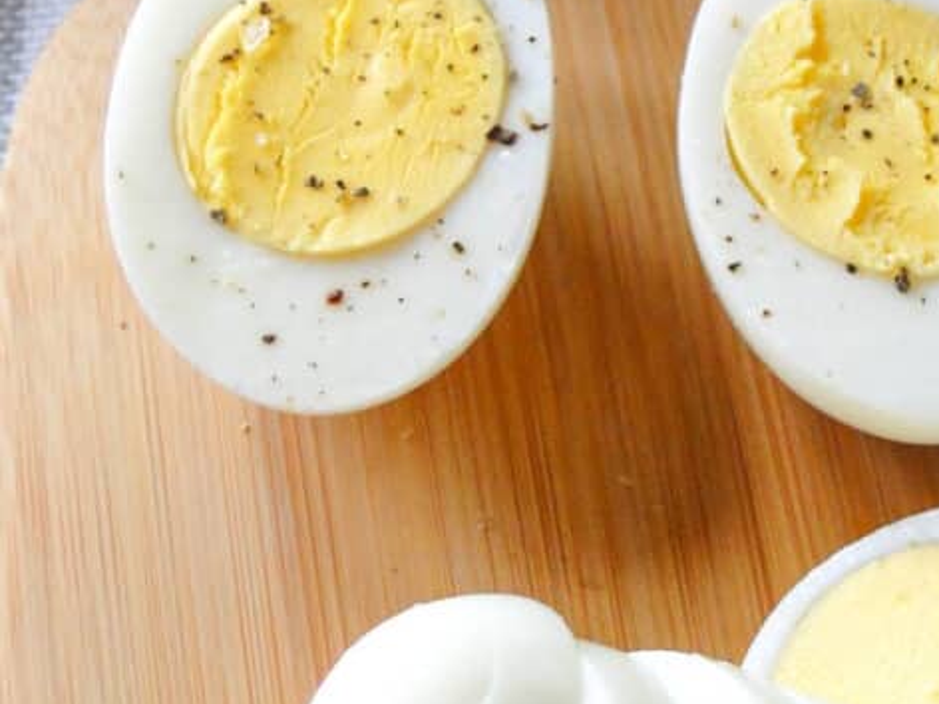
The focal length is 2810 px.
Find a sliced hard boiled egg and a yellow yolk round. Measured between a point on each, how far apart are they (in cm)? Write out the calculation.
Sliced hard boiled egg: at (333, 138), depth ≈ 27.7 cm
Yellow yolk round: at (343, 104), depth ≈ 27.8 cm
Difference in the image plane ≈ 0.4 cm
Depth difference = 27.8 - 27.7 = 0.1 cm
Total distance = sqrt(difference in the image plane^2 + depth difference^2) = sqrt(0.4^2 + 0.1^2) = 0.4 cm
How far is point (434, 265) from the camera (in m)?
0.274
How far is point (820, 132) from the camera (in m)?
0.281
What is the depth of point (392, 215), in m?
0.274
